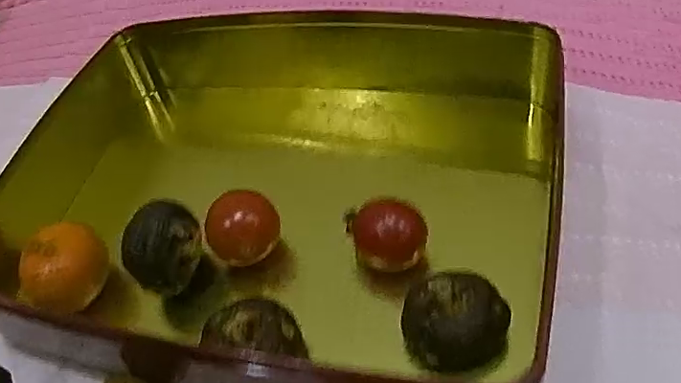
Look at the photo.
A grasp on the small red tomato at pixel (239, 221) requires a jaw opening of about 3 cm.
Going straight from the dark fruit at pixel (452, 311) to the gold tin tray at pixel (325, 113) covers 14 cm.
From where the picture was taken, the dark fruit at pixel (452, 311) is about 19 cm away.
